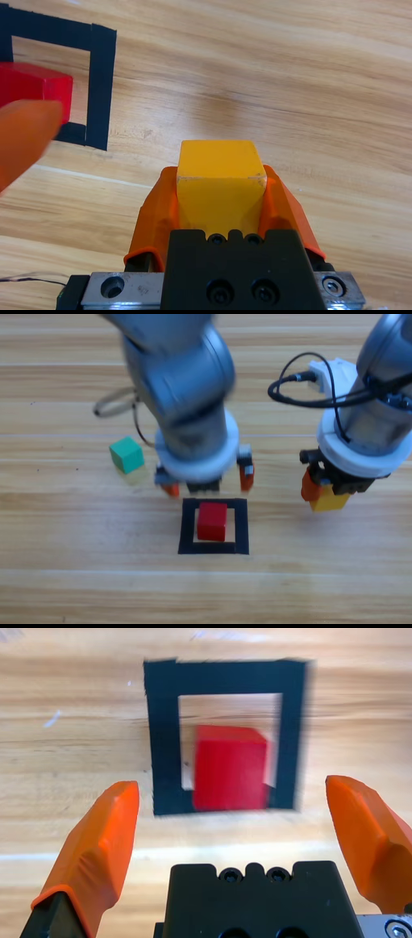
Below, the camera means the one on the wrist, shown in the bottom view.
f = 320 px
Input: what depth is the red cube at pixel column 230, row 768 at
Give it in cm.
Output: Depth: 17.1cm.
Input: In this picture, how far from the camera is the spot at column 65, row 868, in cm?
Output: Roughly 9.2cm from the viewpoint.
Input: Which one is more in the foreground, the spot at column 278, row 858 or the spot at column 147, row 719?
Output: The spot at column 147, row 719 is in front.
Input: depth of the black tape rectangle at pixel column 164, row 738
Give it in cm.
Output: Its depth is about 20.5cm.
Input: Which of the spot at column 276, row 887 and the spot at column 288, row 809 is the camera farther from?
Output: The spot at column 288, row 809 is further.
Input: Please verify whether the lens is less than 13cm from the spot at column 171, row 694.
Output: no
